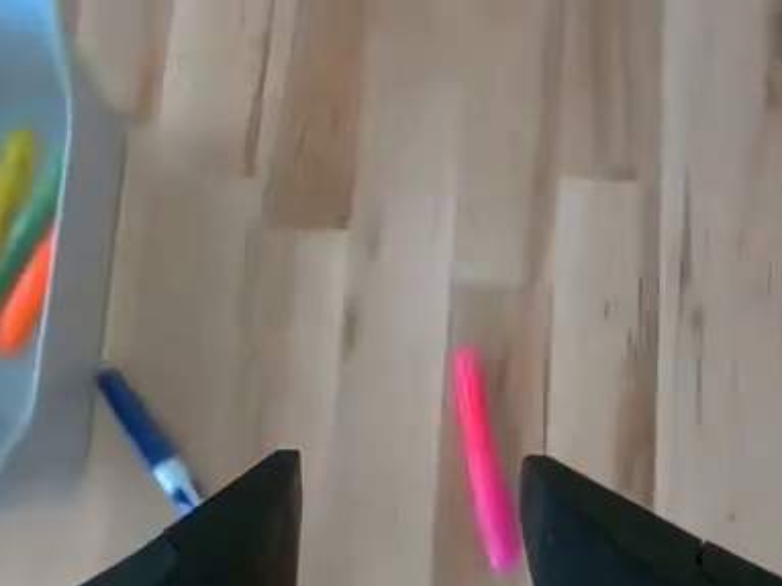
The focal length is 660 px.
Seen from the wrist camera, is moving the blue marker at pixel <170, 472> toward the pink marker at pixel <497, 521> a move to the right or to the left?
[A] left
[B] right
B
From the camera's view, does the green marker at pixel <35, 221> sit left or right of the gripper?
[A] left
[B] right
A
Relative to where the green marker at pixel <35, 221> is in the frame, is the pink marker at pixel <497, 521> up or down?
[A] down
[B] up
A
Suppose the gripper extends 7 cm forward. Do the fingertips end up beyond the point level with the pink marker at pixel <497, 521>?
[A] No
[B] Yes
A
To bring the green marker at pixel <35, 221> over to the blue marker at pixel <170, 472>, does the robot need to move it down or up in the image?
[A] down
[B] up
A
